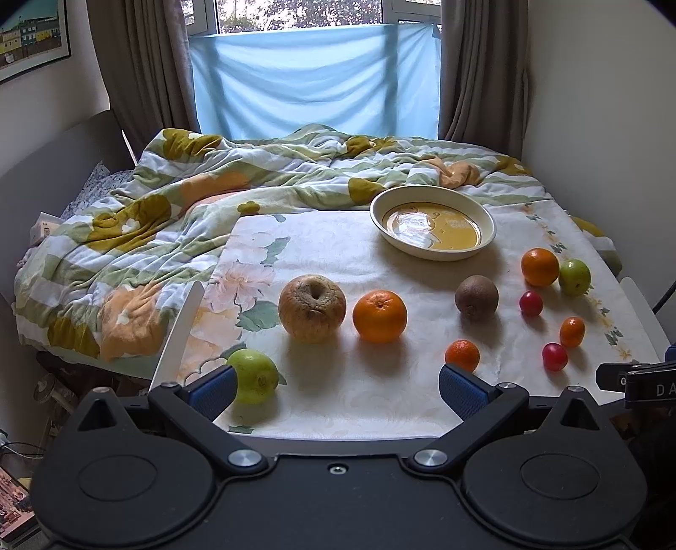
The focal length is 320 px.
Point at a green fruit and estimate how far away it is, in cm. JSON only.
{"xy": [257, 371], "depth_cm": 26.9}
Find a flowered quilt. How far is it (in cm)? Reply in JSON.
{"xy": [102, 291], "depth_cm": 68.0}
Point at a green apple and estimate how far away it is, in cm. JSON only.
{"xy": [573, 276], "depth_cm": 34.6}
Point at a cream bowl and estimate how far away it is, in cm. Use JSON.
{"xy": [393, 197], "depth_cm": 51.3}
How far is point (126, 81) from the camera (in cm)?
102.8
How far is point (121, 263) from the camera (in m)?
0.746
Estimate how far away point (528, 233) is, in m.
0.474
